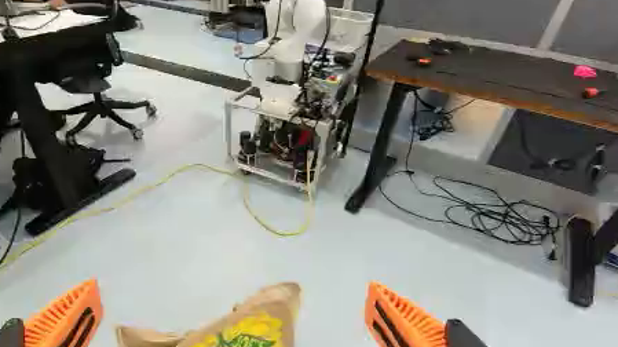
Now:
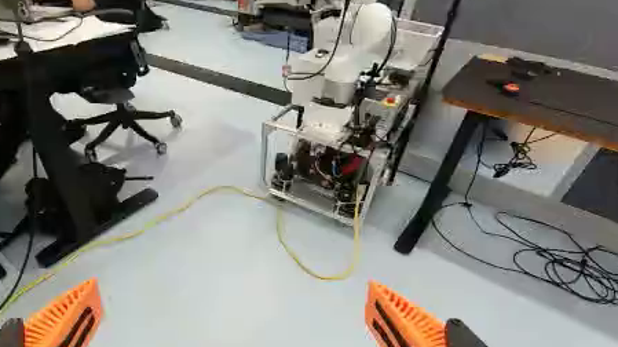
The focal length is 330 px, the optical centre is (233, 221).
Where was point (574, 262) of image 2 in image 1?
[498, 213]
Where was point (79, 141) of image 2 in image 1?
[59, 129]
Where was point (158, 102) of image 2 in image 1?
[134, 94]
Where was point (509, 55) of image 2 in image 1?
[431, 37]
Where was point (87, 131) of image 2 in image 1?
[67, 121]
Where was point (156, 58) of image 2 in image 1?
[131, 55]
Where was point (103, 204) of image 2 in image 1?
[85, 182]
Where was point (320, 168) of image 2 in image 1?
[278, 142]
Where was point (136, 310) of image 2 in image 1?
[118, 266]
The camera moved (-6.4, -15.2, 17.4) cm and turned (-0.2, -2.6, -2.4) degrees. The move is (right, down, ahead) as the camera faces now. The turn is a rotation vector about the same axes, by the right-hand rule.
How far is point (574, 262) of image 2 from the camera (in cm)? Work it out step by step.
In image 1: (498, 213)
Lens distortion: too large to triangulate
Depth ~ 129.7 cm
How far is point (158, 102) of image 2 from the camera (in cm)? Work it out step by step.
In image 1: (134, 94)
Lens distortion: small
With the camera's turn undone = (134, 94) rotated by (0.2, 2.6, 2.4) degrees = (155, 91)
Disparity in y = 91 - 102 = -11 px
Pixels from centre = 91 - 221 = -130 px
Depth = (focal length * move down - pixels from centre * move ahead) / disparity = (330 * (-15.2) - (-130) * 17.4) / (-11) = (-5016 - (-2262)) / (-11) = -2754 / (-11) = 250.4 cm
